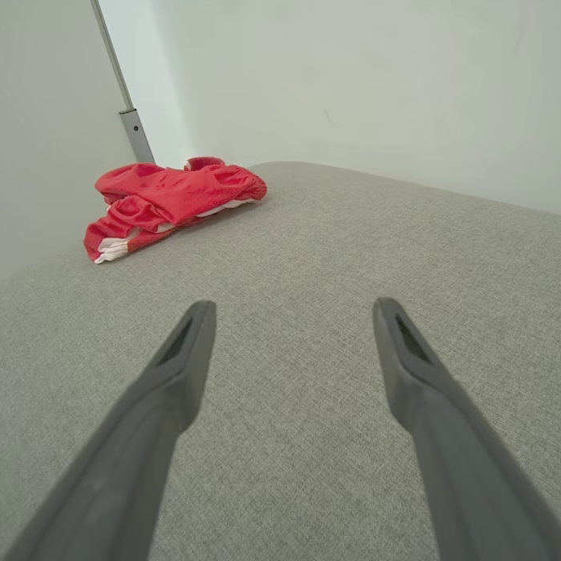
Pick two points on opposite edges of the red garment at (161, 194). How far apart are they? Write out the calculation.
Actual size ≈ 16.1 cm
Endpoints: (90, 224), (234, 165)
Size in the image = sqrt((234 - 90)^2 + (224 - 165)^2) = 156 px
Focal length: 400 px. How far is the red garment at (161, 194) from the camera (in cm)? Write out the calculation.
Depth = focal length * actual size / size in the image = 400 * 16.1 / 156 = 41.3 cm
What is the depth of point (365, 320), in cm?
25.3
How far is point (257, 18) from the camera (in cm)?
73.4
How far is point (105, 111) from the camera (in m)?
0.954
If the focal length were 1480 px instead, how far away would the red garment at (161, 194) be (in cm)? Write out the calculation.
Depth = focal length * actual size / size in the image = 1480 * 16.1 / 156 = 152.7 cm
